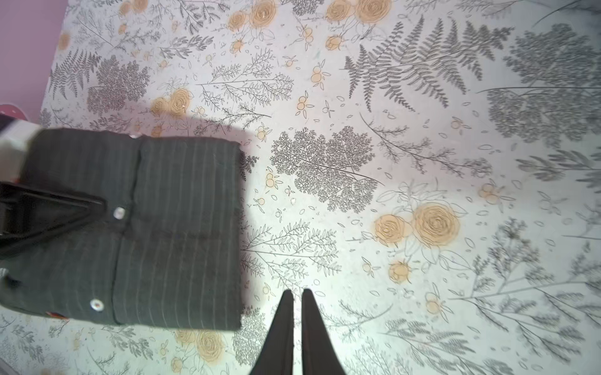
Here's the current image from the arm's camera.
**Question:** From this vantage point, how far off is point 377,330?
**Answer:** 20.7 centimeters

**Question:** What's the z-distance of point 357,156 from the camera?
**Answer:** 23.3 centimeters

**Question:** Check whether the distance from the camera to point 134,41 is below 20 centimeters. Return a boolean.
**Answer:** false

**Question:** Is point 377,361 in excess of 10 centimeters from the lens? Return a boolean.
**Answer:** true

